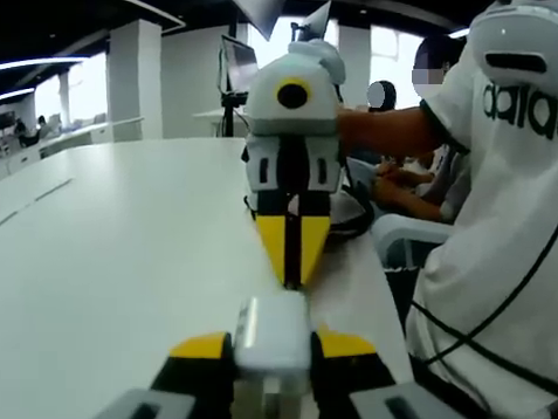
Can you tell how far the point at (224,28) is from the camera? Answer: Estimated at 398.1 centimetres.
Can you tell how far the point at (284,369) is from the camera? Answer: Estimated at 8.3 centimetres.
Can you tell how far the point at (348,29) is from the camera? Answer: Estimated at 369.1 centimetres.
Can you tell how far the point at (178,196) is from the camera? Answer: Estimated at 32.8 centimetres.
